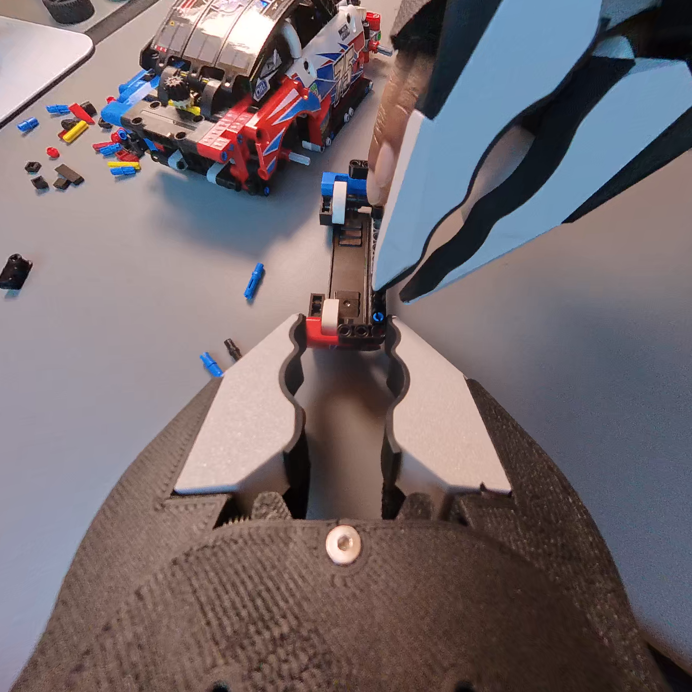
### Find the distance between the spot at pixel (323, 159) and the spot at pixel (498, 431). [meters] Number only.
0.231

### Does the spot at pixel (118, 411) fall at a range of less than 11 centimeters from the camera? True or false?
False

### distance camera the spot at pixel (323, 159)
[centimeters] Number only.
22.5

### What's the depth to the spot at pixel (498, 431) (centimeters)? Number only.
7.6

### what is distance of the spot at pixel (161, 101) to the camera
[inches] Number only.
6.9

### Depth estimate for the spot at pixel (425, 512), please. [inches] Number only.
2.3

